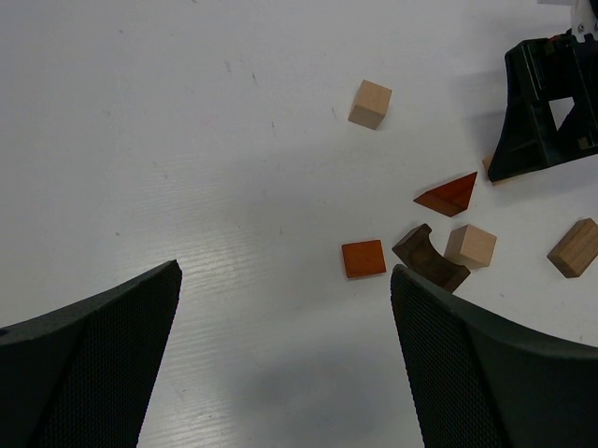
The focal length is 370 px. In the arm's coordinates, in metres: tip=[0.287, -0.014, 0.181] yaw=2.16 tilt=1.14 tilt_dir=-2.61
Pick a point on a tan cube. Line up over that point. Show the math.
Tan cube: at (371, 104)
Going straight down, the gripper lands at: (266, 296)
Gap right in the image ≈ 0.091 m
Gap up in the image ≈ 0.179 m
Image right, in the arm's axes = (cos(yaw), sin(yaw)) = (cos(2.16), sin(2.16)) = (-0.556, 0.831)
Image up, in the arm's axes = (-sin(yaw), cos(yaw)) = (-0.831, -0.556)
Move = gap right × image right + gap up × image up = 0.091 × (-0.556, 0.831) + 0.179 × (-0.831, -0.556) = (-0.199, -0.024) m
Target = tip + move = (0.287, -0.014) + (-0.199, -0.024) = (0.088, -0.038) m
Distance to move = √((-0.199)² + (-0.024)²) = 0.200 m
Lined up already (within 0.02 m)? 0.200 ≥ 0.02, so no
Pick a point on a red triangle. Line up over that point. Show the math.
Red triangle: at (448, 195)
Going straight down, the gripper lands at: (266, 296)
Gap right in the image ≈ 0.162 m
Gap up in the image ≈ 0.093 m
Image right, in the arm's axes = (cos(yaw), sin(yaw)) = (cos(2.16), sin(2.16)) = (-0.556, 0.831)
Image up, in the arm's axes = (-sin(yaw), cos(yaw)) = (-0.831, -0.556)
Move = gap right × image right + gap up × image up = 0.162 × (-0.556, 0.831) + 0.093 × (-0.831, -0.556) = (-0.167, 0.083) m
Target = tip + move = (0.287, -0.014) + (-0.167, 0.083) = (0.120, 0.069) m
Distance to move = √((-0.167)² + 0.083²) = 0.186 m
Lined up already (within 0.02 m)? 0.186 ≥ 0.02, so no
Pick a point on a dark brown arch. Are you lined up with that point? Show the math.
Dark brown arch: at (429, 262)
Going straight down, the gripper lands at: (266, 296)
Gap right in the image ≈ 0.148 m
Gap up in the image ≈ 0.034 m
Image right, in the arm's axes = (cos(yaw), sin(yaw)) = (cos(2.16), sin(2.16)) = (-0.556, 0.831)
Image up, in the arm's axes = (-sin(yaw), cos(yaw)) = (-0.831, -0.556)
Move = gap right × image right + gap up × image up = 0.148 × (-0.556, 0.831) + 0.034 × (-0.831, -0.556) = (-0.111, 0.104) m
Target = tip + move = (0.287, -0.014) + (-0.111, 0.104) = (0.176, 0.090) m
Distance to move = √((-0.111)² + 0.104²) = 0.152 m
Lined up (within 0.02 m)? 0.152 ≥ 0.02, so no
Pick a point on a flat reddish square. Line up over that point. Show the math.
Flat reddish square: at (363, 259)
Going straight down, the gripper lands at: (266, 296)
Gap right in the image ≈ 0.084 m
Gap up in the image ≈ 0.033 m
Image right, in the arm's axes = (cos(yaw), sin(yaw)) = (cos(2.16), sin(2.16)) = (-0.556, 0.831)
Image up, in the arm's axes = (-sin(yaw), cos(yaw)) = (-0.831, -0.556)
Move = gap right × image right + gap up × image up = 0.084 × (-0.556, 0.831) + 0.033 × (-0.831, -0.556) = (-0.074, 0.051) m
Target = tip + move = (0.287, -0.014) + (-0.074, 0.051) = (0.213, 0.037) m
Distance to move = √((-0.074)² + 0.051²) = 0.090 m
Lined up already (within 0.02 m)? 0.090 ≥ 0.02, so no
